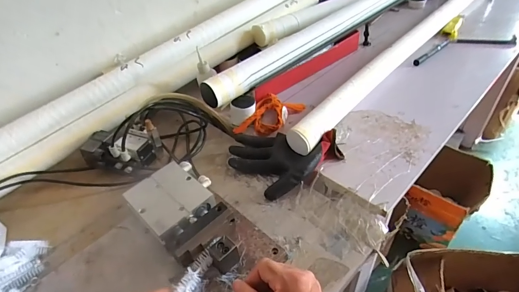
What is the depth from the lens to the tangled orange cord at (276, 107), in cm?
63.4
